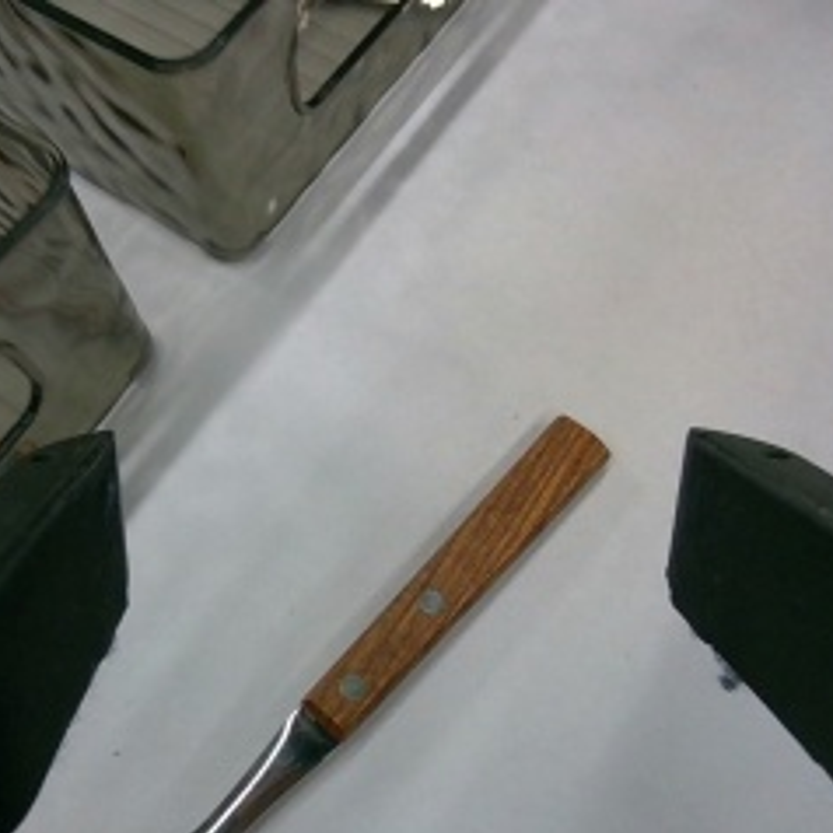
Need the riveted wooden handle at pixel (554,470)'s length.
The estimate for the length of the riveted wooden handle at pixel (554,470) is 9.7 centimetres.

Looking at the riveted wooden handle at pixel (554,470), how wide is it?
To fit around the riveted wooden handle at pixel (554,470), the fingers should spread 1.5 centimetres.

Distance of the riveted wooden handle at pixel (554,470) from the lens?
The range from the camera to the riveted wooden handle at pixel (554,470) is 19.0 centimetres.

